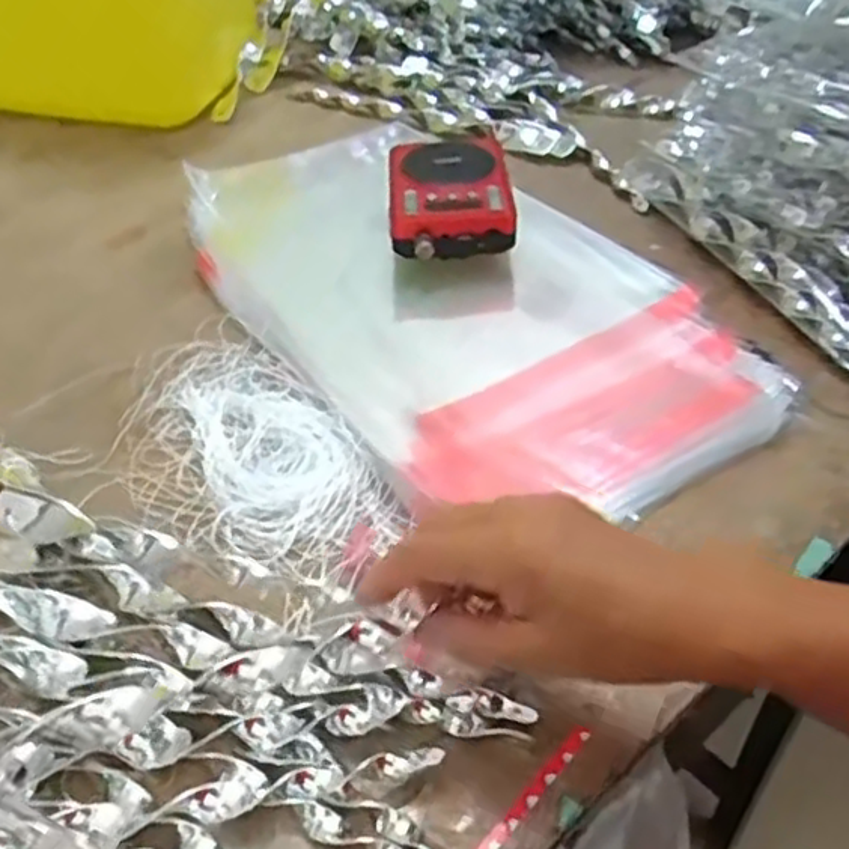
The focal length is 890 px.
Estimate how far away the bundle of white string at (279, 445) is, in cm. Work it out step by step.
Edges: (153, 371), (371, 561)
True span ≈ 17.2 cm
Apparent span = √((371 - 153)² + (561 - 371)²) = 289 px
Depth = focal length × true span / apparent span = 890 × 17.2 / 289 = 53.0 cm
